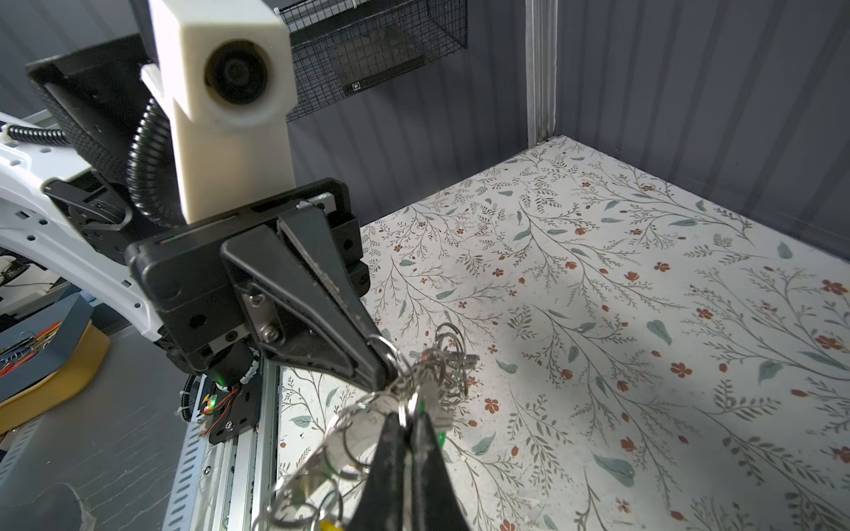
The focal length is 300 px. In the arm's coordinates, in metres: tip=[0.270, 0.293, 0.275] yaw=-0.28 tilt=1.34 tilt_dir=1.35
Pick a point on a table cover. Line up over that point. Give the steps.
Table cover: at (653, 323)
Where the gripper would land: (406, 428)
Gap right in the image ≈ 0.239 m
Gap up in the image ≈ 0.181 m
Image right, in the arm's axes = (cos(yaw), sin(yaw)) = (cos(-0.28), sin(-0.28)) = (0.961, -0.276)
Image up, in the arm's axes = (-sin(yaw), cos(yaw)) = (0.276, 0.961)
Move = gap right × image right + gap up × image up = 0.239 × (0.961, -0.276) + 0.181 × (0.276, 0.961) = (0.280, 0.108) m
Target = tip + move = (0.270, 0.293) + (0.280, 0.108) = (0.550, 0.401) m
Distance to move = √(0.280² + 0.108²) = 0.300 m
Lined up to begin with (within 0.02 m)? 0.300 ≥ 0.02, so no
